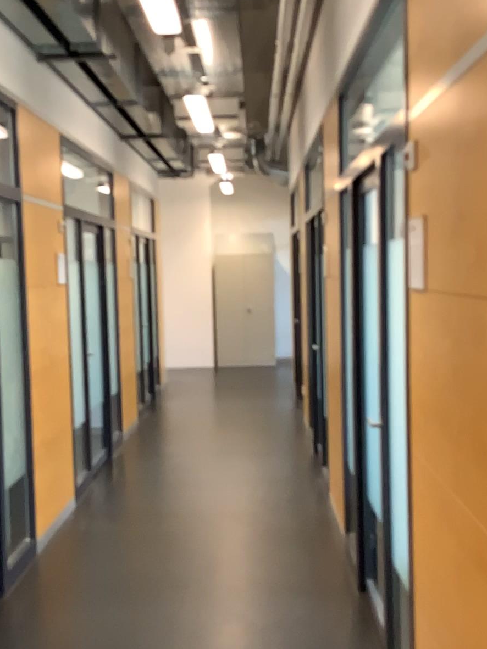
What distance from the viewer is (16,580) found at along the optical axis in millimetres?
4489

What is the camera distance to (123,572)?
4.62 m

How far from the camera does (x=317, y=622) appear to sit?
3966 millimetres

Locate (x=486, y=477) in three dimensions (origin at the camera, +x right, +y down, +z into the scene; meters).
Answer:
(0.51, 0.33, 1.85)

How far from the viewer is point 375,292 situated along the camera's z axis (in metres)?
3.98

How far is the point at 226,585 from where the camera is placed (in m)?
4.43

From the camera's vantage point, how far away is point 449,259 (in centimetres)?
215

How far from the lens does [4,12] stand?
4545 millimetres

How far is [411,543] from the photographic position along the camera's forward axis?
8.64 feet

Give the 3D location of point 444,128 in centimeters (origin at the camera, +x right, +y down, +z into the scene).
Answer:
(50, -49, 216)

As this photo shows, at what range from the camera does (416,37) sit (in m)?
2.32

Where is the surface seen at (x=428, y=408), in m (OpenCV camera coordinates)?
(0.53, 0.24, 2.48)
